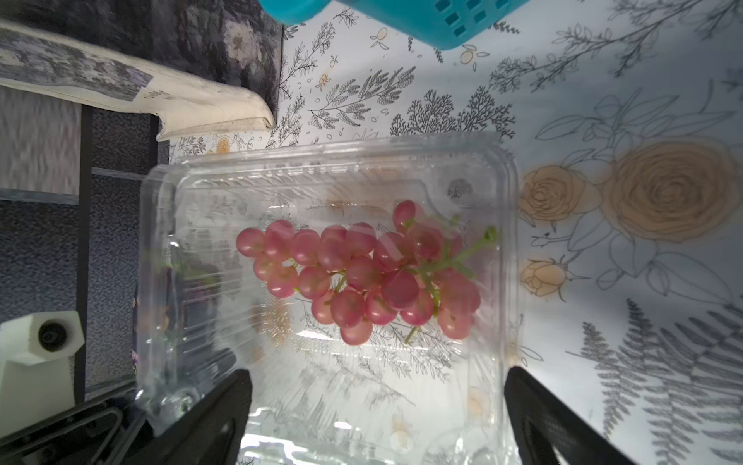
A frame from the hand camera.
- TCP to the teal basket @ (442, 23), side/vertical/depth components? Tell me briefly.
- Approximately 32 mm to the right, 118 mm up and 97 mm forward.
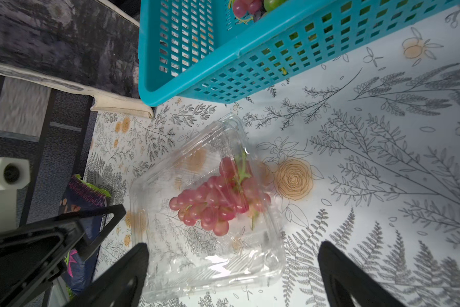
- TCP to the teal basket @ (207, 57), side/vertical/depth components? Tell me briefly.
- Approximately 18 mm to the left, 89 mm up and 76 mm forward.
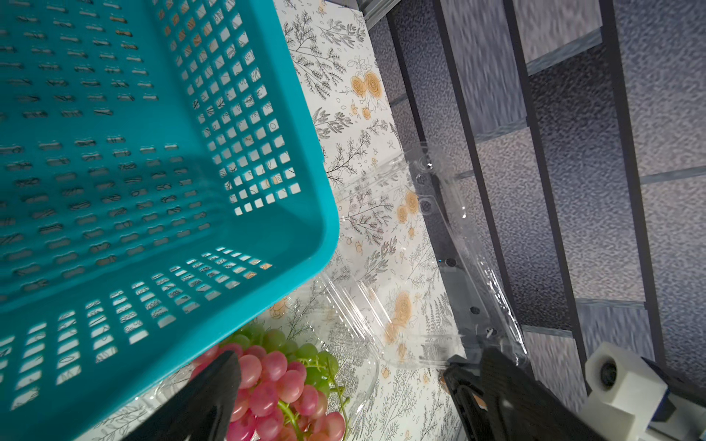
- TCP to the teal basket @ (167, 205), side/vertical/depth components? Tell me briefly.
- Approximately 144 mm to the left, 11 mm up and 111 mm forward.
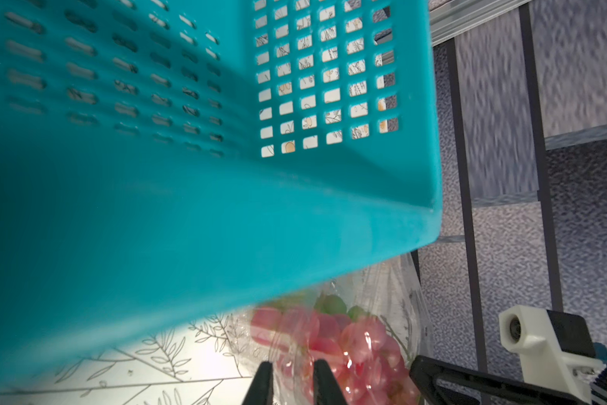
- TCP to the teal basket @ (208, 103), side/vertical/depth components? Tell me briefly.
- Approximately 45 mm to the left, 78 mm up and 94 mm forward.
